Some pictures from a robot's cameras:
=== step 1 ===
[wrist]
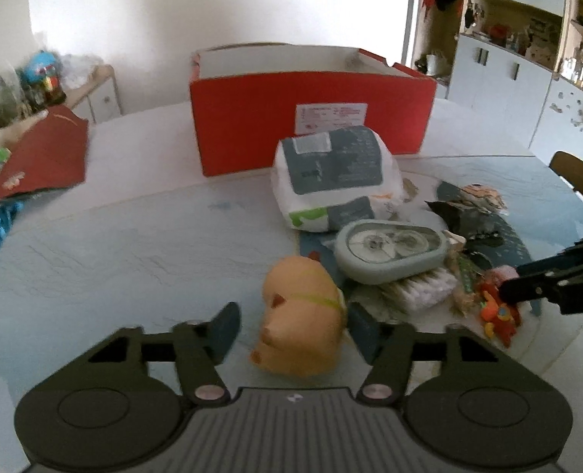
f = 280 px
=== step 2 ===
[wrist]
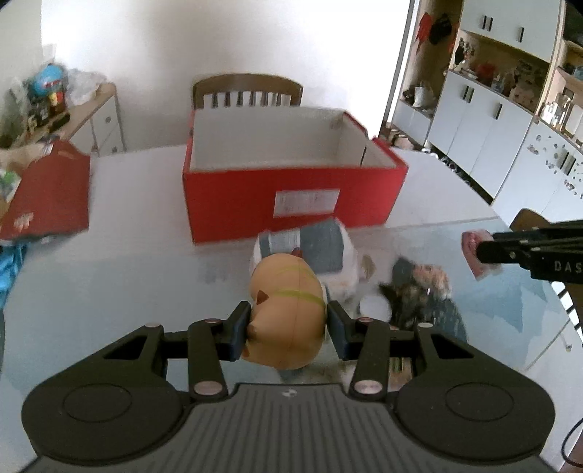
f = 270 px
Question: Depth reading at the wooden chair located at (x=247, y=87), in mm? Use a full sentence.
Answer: The range from the camera to the wooden chair located at (x=247, y=87) is 1000mm.

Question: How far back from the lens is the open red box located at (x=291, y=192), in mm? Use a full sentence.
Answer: From where the picture was taken, the open red box located at (x=291, y=192) is about 311mm away.

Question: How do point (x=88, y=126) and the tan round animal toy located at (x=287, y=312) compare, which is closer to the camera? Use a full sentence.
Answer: Between the tan round animal toy located at (x=287, y=312) and point (x=88, y=126), the nearer to the camera turns out to be the tan round animal toy located at (x=287, y=312).

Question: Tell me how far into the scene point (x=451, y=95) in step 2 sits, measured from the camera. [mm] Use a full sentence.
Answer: In camera coordinates, point (x=451, y=95) in step 2 has a depth of 1909mm.

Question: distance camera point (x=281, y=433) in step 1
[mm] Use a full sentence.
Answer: The estimated depth of point (x=281, y=433) in step 1 from the camera is 46mm.

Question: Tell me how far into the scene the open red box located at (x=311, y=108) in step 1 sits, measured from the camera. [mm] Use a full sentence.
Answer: The camera is separated from the open red box located at (x=311, y=108) in step 1 by 271mm.

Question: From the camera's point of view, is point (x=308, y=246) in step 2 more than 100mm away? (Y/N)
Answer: Y.

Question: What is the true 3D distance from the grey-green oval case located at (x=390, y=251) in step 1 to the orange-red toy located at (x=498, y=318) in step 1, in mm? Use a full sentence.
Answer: The distance from the grey-green oval case located at (x=390, y=251) in step 1 to the orange-red toy located at (x=498, y=318) in step 1 is 102mm.

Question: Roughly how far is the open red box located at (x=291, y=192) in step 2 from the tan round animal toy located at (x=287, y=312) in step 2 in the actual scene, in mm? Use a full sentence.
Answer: The distance from the open red box located at (x=291, y=192) in step 2 to the tan round animal toy located at (x=287, y=312) in step 2 is 202mm.

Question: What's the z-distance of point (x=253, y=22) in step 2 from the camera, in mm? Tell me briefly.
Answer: The depth of point (x=253, y=22) in step 2 is 823mm.

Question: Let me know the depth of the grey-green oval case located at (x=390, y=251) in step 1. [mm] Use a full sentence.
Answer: The grey-green oval case located at (x=390, y=251) in step 1 has a depth from the camera of 185mm.

